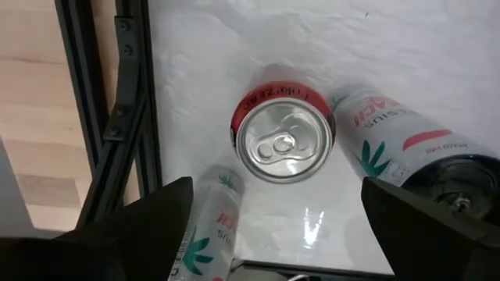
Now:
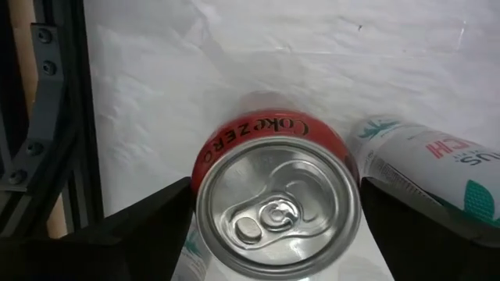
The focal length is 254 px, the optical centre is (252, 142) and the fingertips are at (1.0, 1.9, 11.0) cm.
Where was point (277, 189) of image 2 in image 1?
[284, 129]
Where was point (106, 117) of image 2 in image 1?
[163, 87]
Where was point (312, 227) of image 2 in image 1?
[303, 154]
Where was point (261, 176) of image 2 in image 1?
[276, 120]
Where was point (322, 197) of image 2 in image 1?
[311, 136]
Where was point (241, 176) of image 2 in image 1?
[264, 119]
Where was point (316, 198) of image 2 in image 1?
[308, 136]
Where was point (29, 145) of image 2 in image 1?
[119, 109]
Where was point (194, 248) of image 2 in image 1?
[232, 185]
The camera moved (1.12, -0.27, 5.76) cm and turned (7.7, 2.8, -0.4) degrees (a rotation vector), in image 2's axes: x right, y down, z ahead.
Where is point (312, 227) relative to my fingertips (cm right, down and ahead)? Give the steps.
In image 1: (303, 154)
Lens distortion: small
Corrected for the turn = (303, 154) rotated by (-7.7, -2.8, 0.4) degrees = (291, 189)
Parallax in y = 189 − 227 = -38 px
Pixels from centre = 189 − 142 = 47 px
Depth = (focal length × move down − pixels from centre × move ahead) / parallax = (254 × (-0.27) − 47 × 5.76) / (-38) = (-68.58 − 270.72) / (-38) = -339.3 / (-38) = 8.9 cm
Right of the camera = (x − centre x) × depth / focal length = (312 − 252) × 8.9 / 254 = 2.1 cm
Down from the camera = (y − centre y) × depth / focal length = (227 − 142) × 8.9 / 254 = 3.0 cm
Offset = (right, down, depth) − fingertips = (2.1, 3.0, 8.9) − (1.0, 1.9, 11.0) = (1.1, 1.1, -2.1) cm
Between the fingers? yes
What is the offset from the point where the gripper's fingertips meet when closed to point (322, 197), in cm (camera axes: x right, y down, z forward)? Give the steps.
In image 1: (311, 136)
Lens distortion: small
Corrected for the turn = (311, 136) rotated by (-7.7, -2.8, 0.4) degrees = (298, 171)
Parallax in y = 171 − 197 = -26 px
Pixels from centre = 171 − 142 = 29 px
Depth = (focal length × move down − pixels from centre × move ahead) / parallax = (254 × (-0.27) − 29 × 5.76) / (-26) = (-68.58 − 167.04) / (-26) = -235.62 / (-26) = 9.1 cm
Right of the camera = (x − centre x) × depth / focal length = (322 − 252) × 9.1 / 254 = 2.5 cm
Down from the camera = (y − centre y) × depth / focal length = (197 − 142) × 9.1 / 254 = 2.0 cm
Offset = (right, down, depth) − fingertips = (2.5, 2.0, 9.1) − (1.0, 1.9, 11.0) = (1.5, 0.1, -1.9) cm
Between the fingers? yes
